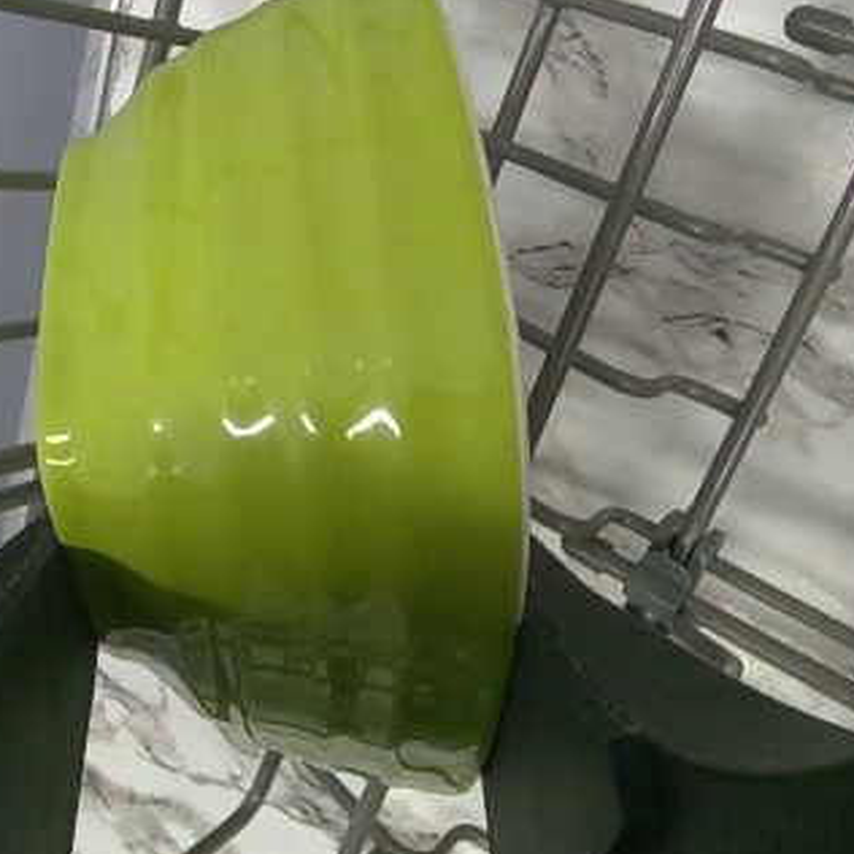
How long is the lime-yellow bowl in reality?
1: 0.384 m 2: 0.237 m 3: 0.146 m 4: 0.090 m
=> 4
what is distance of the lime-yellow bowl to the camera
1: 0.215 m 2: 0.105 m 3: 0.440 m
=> 2
